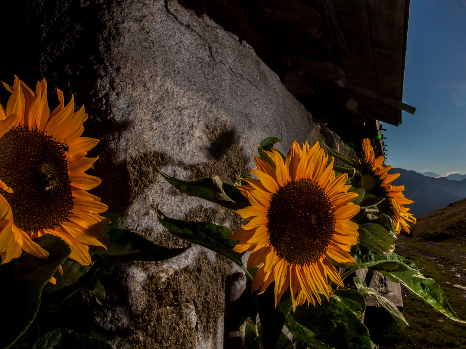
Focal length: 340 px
A straight line from the spot at (x=149, y=73) to the sunflower seen at (x=297, y=224) would be 34 cm long.
A straight line from the spot at (x=142, y=32) to the dark brown flower center seen at (x=34, y=178) would be 31 cm long.
A straight line from the spot at (x=101, y=54) to the spot at (x=97, y=316) would be 38 cm long.
The z-distance from the camera to the dark brown flower center seen at (x=34, y=178) is 37 cm.
Ranking the spot at (x=142, y=32) and the spot at (x=97, y=316) by depth, the farther comes out as the spot at (x=142, y=32).
